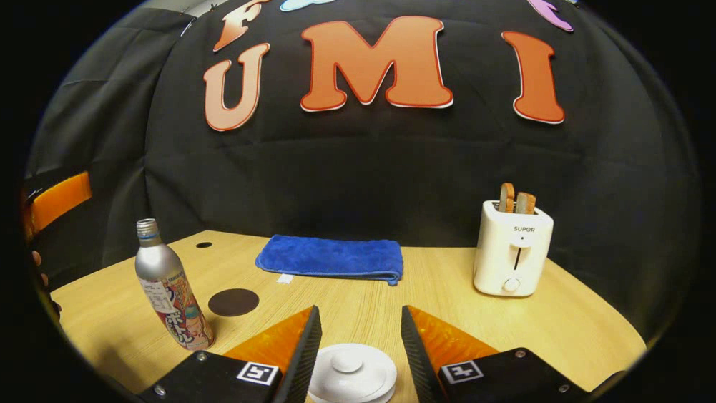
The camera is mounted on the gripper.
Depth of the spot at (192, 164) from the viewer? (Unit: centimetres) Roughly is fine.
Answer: 59 cm
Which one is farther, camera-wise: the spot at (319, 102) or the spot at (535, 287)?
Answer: the spot at (319, 102)
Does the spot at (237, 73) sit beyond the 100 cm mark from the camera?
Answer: no
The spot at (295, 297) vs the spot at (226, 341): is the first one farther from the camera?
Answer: yes
